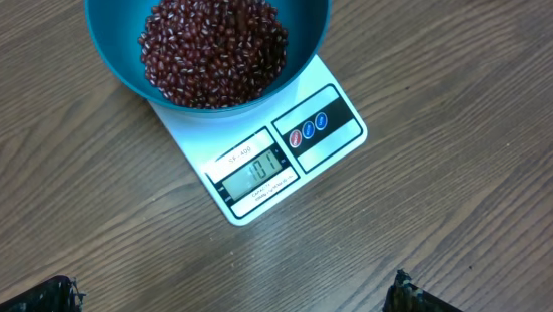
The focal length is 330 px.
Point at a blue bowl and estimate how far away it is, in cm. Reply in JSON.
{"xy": [116, 15], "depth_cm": 24.9}
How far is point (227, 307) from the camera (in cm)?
29.1
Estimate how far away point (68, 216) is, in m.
0.300
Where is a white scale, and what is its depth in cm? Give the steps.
Location: (258, 150)
Edges: (193, 167), (332, 75)
Size in pixels = √((332 − 193)² + (167 − 75)²) = 167 px
Actual size ≈ 15.2 cm
Distance = focal length × actual size ÷ size in pixels = 330 × 15.2 ÷ 167 = 30.0 cm
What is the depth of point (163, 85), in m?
0.265
